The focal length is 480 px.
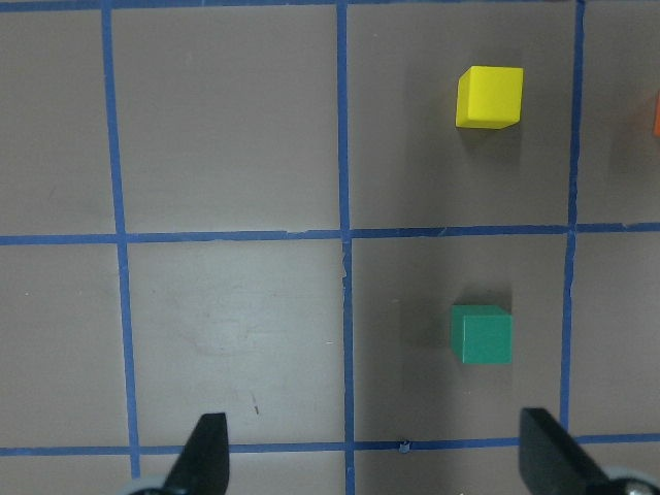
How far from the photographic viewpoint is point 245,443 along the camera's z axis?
53.2 centimetres

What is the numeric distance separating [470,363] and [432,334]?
0.059 meters

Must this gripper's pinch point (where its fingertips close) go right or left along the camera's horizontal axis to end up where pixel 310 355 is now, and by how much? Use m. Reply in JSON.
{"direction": "left", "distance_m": 0.036}

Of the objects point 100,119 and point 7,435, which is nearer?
point 100,119

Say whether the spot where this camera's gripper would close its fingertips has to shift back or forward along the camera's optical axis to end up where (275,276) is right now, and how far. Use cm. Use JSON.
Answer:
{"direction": "forward", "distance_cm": 35.2}

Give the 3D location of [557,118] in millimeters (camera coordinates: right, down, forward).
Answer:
(233, -137, 497)

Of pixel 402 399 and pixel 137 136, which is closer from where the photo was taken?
pixel 137 136

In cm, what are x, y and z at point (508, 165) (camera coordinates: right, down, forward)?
(18.5, -8.8, 50.2)

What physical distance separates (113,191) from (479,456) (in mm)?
492

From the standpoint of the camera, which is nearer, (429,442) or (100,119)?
(100,119)

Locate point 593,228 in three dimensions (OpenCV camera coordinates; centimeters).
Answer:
(27.8, -2.2, 51.0)

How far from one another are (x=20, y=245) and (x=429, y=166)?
0.441 m

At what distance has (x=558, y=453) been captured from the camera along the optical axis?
4.70 inches

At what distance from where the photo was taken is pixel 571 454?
0.116 meters

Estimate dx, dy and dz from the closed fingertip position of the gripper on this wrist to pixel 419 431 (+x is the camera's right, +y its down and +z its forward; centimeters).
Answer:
(8.4, 14.5, 37.2)

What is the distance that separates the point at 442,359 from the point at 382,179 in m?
0.206

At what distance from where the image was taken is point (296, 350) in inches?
20.52

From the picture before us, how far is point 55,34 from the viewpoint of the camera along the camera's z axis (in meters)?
0.483

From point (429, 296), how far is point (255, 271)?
189 millimetres

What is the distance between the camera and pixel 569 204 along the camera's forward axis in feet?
1.662

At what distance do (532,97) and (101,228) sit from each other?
18.53 inches

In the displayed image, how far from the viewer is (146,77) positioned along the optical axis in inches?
19.23

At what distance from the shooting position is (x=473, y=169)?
50.2 centimetres

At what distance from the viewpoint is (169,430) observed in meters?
0.530

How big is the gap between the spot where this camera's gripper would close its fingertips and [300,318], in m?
0.361
